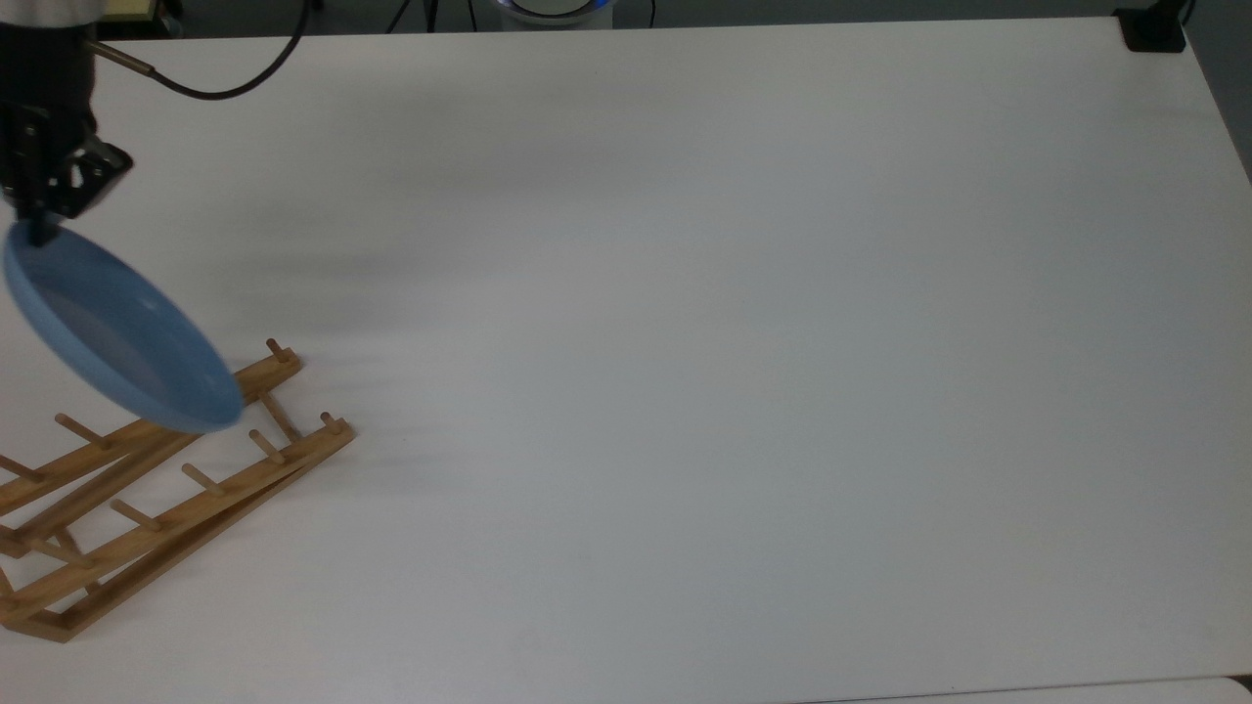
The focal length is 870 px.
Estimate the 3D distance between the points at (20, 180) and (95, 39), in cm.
12.5
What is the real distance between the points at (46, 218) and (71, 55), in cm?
13.6
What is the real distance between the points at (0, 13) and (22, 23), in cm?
2.0
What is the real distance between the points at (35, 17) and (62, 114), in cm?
7.4
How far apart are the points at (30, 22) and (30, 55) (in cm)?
2.4
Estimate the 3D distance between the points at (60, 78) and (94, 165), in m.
0.058
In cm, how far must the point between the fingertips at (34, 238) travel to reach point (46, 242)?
1.8
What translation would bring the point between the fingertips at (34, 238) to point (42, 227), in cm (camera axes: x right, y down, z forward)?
1.6, -0.6, -1.5
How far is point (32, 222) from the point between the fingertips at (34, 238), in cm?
2.8
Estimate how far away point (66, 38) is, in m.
0.523
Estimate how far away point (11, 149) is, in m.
0.575
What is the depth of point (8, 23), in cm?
51.8
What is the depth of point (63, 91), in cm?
53.9
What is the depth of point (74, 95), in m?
0.548
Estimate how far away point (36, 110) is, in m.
0.555
